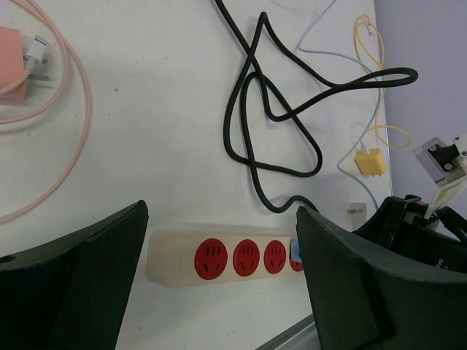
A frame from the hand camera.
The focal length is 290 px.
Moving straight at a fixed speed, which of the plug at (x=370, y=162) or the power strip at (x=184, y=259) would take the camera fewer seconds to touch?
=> The power strip.
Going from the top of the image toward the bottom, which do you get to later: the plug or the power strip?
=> The power strip.
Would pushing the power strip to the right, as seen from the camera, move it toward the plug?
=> Yes.
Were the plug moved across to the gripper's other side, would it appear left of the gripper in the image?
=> Yes.
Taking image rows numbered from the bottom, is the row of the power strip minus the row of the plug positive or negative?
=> Negative.
